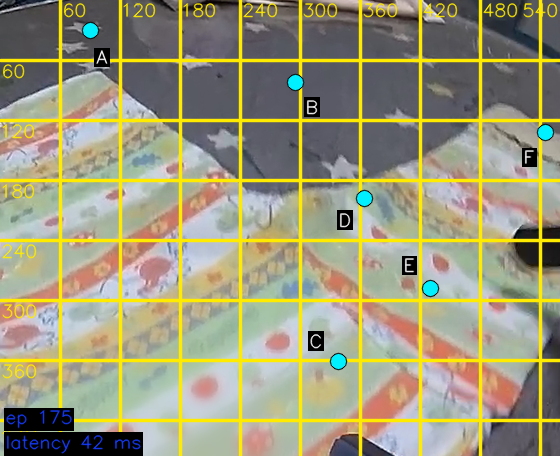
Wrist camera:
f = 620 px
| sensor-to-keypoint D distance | 30.0 cm |
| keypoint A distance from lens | 48.3 cm |
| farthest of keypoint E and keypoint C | Keypoint E |
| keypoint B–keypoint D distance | 15.4 cm |
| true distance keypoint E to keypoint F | 20.7 cm |
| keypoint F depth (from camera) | 39.8 cm |
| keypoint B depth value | 42.4 cm |
